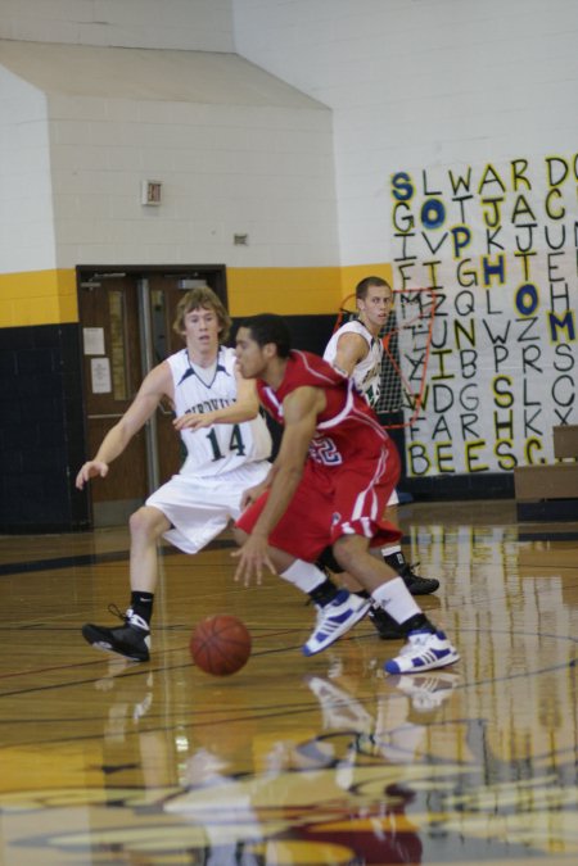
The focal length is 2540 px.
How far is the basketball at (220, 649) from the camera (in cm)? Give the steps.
Edges: (189, 646), (252, 646)
True span: about 25.4 cm
Span in pixels = 252 - 189 = 63 px
Depth = focal length * true span / span in pixels = 2540 * 25.4 / 63 = 1024.1 cm
